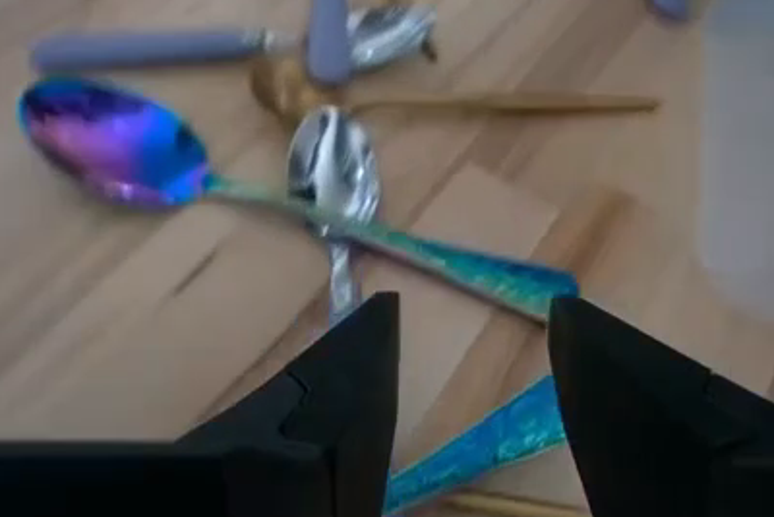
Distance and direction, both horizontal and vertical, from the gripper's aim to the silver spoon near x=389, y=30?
You'd go 26 millimeters left and 40 millimeters up.
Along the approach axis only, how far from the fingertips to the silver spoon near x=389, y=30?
Approx. 182 millimeters.
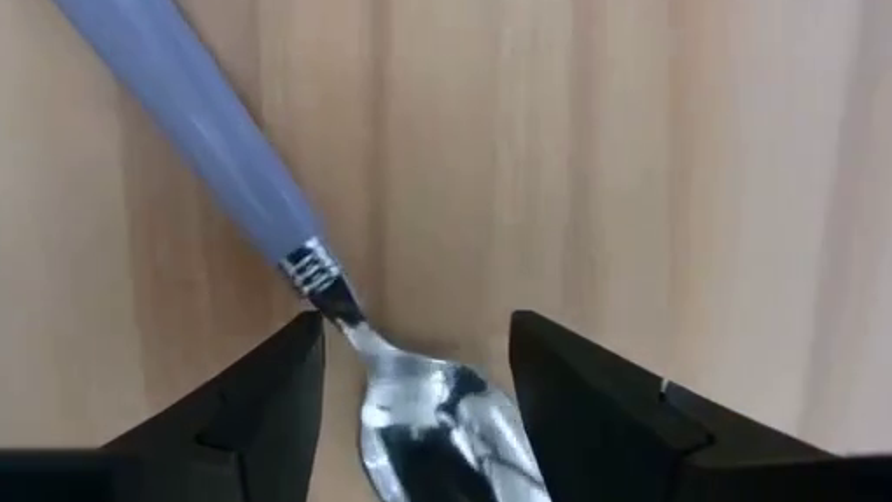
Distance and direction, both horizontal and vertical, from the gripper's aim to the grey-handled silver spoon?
You'd go 5 millimeters right and 28 millimeters down.
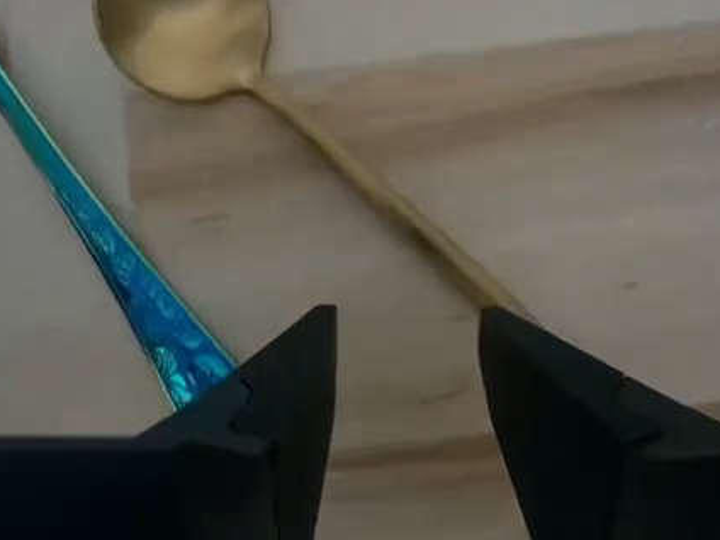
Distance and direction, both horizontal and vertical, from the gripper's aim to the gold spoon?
You'd go 55 millimeters left and 62 millimeters up.
